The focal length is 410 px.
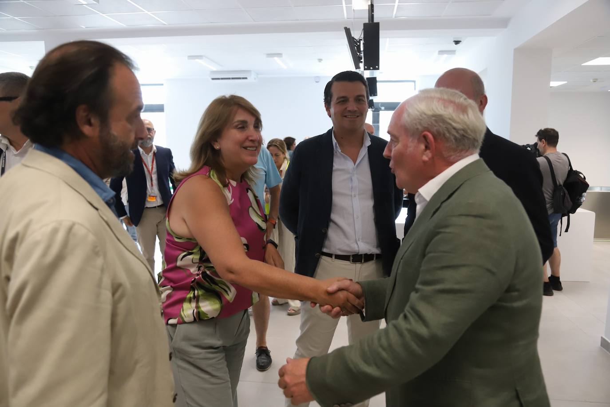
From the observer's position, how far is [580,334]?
140 inches

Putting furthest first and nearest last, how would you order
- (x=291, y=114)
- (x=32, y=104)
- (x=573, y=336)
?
1. (x=291, y=114)
2. (x=573, y=336)
3. (x=32, y=104)

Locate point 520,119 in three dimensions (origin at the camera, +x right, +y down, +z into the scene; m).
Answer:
(3.35, -1.30, 6.47)

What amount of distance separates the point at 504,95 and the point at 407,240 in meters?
6.67

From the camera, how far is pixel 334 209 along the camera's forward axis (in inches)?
87.1

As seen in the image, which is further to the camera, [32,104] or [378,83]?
[378,83]

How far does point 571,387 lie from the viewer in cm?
275

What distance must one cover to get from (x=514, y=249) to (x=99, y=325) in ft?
2.82

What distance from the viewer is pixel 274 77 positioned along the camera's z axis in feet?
39.5

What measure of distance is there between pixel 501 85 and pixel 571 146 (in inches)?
295

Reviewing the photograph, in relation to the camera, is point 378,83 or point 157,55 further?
point 378,83

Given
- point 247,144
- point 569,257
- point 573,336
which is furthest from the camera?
point 569,257

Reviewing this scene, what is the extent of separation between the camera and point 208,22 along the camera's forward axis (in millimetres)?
6977

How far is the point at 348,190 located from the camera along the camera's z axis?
222cm

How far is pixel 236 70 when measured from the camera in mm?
11023

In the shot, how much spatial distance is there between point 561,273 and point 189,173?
5133mm

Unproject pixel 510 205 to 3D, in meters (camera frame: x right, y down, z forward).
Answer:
(0.47, 0.00, 0.95)

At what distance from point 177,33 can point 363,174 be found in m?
6.25

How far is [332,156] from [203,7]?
5012mm

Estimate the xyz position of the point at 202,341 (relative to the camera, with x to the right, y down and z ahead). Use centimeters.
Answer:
(-37, 49, 149)

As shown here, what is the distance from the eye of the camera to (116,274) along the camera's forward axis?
0.80 meters

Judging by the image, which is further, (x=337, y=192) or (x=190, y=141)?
(x=190, y=141)

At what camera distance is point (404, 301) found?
1.09 metres
